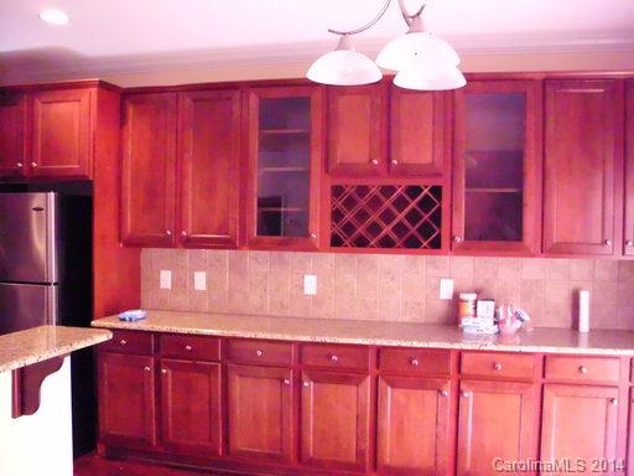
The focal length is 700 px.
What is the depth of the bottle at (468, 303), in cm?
435.5
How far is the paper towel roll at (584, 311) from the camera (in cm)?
422.7
